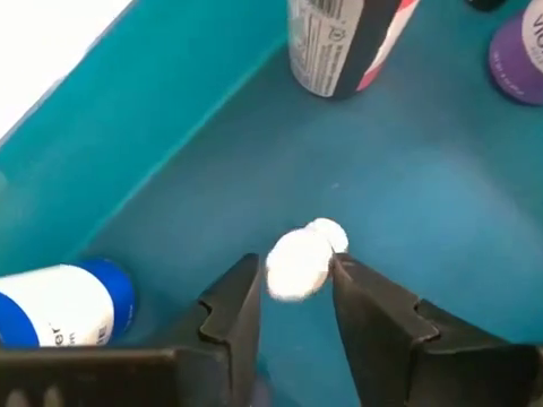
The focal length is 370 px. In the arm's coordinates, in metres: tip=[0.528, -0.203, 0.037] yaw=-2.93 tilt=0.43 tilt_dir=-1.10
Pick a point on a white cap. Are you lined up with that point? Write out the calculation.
White cap: pixel (300, 254)
Going straight down, the gripper lands at: (299, 267)
Error right in the picture ~ 0.000 m
Error up in the picture ~ 0.003 m
Picture right, in the arm's axes = (cos(yaw), sin(yaw)) = (cos(-2.93), sin(-2.93)) = (-0.978, -0.210)
Picture up, in the arm's axes = (-sin(yaw), cos(yaw)) = (0.210, -0.978)
Move = error right * picture right + error up * picture up = 0.000 * (-0.978, -0.210) + 0.003 * (0.210, -0.978) = (0.001, -0.003) m
Target = tip + move = (0.528, -0.203) + (0.001, -0.003) = (0.529, -0.206) m
Distance to move = sqrt(0.001**2 + (-0.003)**2) = 0.003 m
Lined up (within 0.02 m)? 0.003 < 0.02, so yes
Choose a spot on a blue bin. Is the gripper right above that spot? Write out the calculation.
Blue bin: pixel (464, 180)
Going straight down, the gripper lands at: (299, 267)
Error right in the picture ~ 0.062 m
Error up in the picture ~ 0.030 m
Picture right, in the arm's axes = (cos(yaw), sin(yaw)) = (cos(-2.93), sin(-2.93)) = (-0.978, -0.210)
Picture up, in the arm's axes = (-sin(yaw), cos(yaw)) = (0.210, -0.978)
Move = error right * picture right + error up * picture up = 0.062 * (-0.978, -0.210) + 0.030 * (0.210, -0.978) = (-0.054, -0.042) m
Target = tip + move = (0.528, -0.203) + (-0.054, -0.042) = (0.474, -0.245) m
Distance to move = sqrt((-0.054)**2 + (-0.042)**2) = 0.068 m
Lined up (within 0.02 m)? 0.068 >= 0.02, so no
